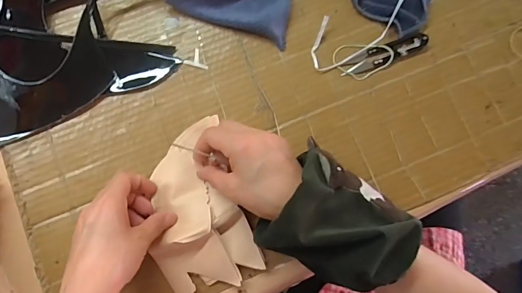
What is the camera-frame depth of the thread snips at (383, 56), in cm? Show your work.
Opposite edges: (345, 70), (427, 35)
Actual size across the view ≈ 10.2 cm
Size in pixels = √((427 − 345)² + (70 − 35)²) = 89 px
Focal length ≈ 370 px
Distance from the camera = focal length × actual size ÷ size in pixels = 370 × 10.2 ÷ 89 = 42.4 cm
